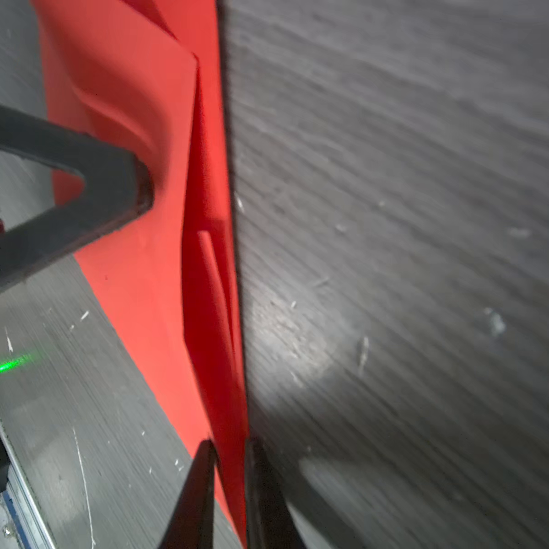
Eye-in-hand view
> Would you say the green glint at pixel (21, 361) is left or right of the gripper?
left
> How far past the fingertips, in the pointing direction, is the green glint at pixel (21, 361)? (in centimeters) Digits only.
10.7
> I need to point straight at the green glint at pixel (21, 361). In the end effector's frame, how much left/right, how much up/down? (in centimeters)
left: 14.8, down: 5.8
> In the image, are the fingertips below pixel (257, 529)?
no
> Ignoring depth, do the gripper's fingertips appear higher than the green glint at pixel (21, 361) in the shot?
no
